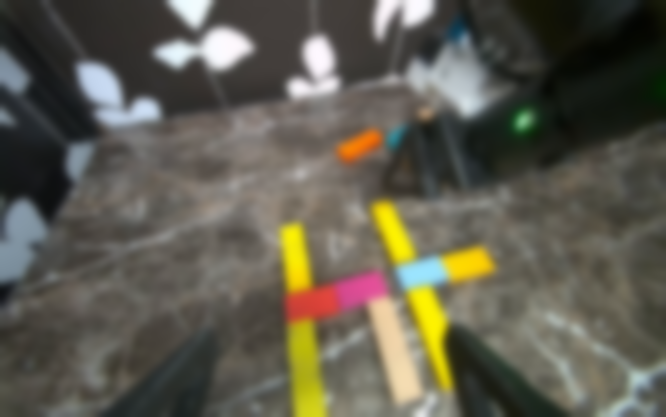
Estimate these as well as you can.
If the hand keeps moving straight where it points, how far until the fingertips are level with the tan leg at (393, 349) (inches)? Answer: 3.5 inches
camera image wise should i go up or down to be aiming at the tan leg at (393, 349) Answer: down
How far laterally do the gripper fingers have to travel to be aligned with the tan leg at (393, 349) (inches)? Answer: right: 2.7 inches
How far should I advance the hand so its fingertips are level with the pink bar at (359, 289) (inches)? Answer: 5.5 inches
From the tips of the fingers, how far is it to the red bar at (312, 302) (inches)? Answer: 7.2 inches
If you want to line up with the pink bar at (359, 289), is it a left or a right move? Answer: right
